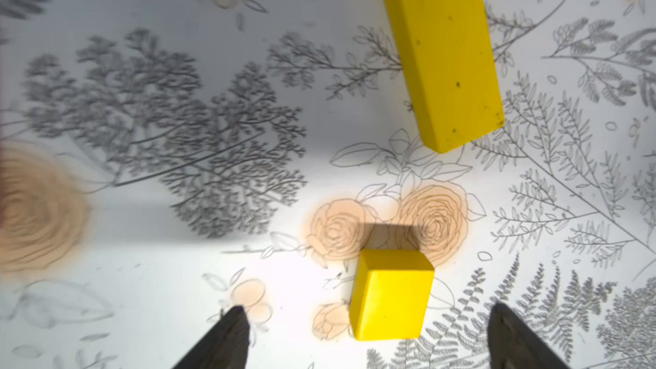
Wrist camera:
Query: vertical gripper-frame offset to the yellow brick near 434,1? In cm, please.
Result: 8.2 up
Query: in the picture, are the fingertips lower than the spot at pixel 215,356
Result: Nope
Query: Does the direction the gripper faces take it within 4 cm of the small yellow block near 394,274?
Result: Yep
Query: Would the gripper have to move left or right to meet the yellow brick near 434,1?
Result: right
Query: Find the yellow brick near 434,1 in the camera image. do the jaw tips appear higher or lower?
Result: Lower
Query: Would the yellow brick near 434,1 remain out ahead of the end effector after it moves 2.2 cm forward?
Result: Yep
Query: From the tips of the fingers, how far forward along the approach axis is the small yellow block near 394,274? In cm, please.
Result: 2.5
